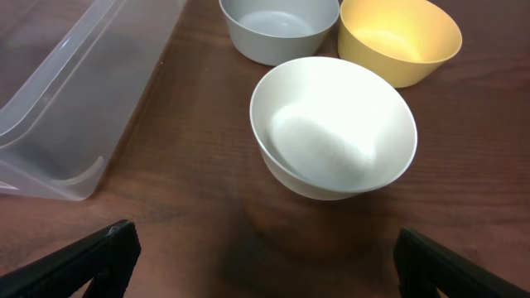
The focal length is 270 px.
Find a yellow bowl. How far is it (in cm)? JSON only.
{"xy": [400, 36], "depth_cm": 30.8}
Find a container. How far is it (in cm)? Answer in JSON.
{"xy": [81, 45], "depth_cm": 14.9}
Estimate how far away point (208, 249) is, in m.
0.180
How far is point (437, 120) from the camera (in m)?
0.255
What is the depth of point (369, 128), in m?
0.226
